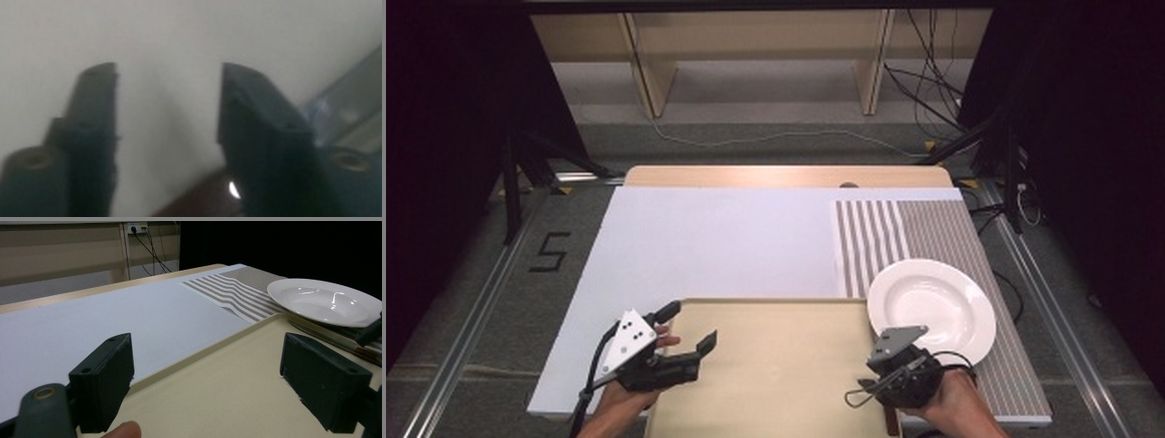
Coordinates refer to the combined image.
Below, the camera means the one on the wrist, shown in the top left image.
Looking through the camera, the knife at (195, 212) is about 13.0 centimeters away.
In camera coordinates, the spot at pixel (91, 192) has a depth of 7.4 centimeters.
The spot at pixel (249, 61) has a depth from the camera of 14.3 centimeters.
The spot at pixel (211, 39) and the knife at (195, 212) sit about 5.8 centimeters from each other.
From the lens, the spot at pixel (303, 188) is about 7.6 centimeters away.
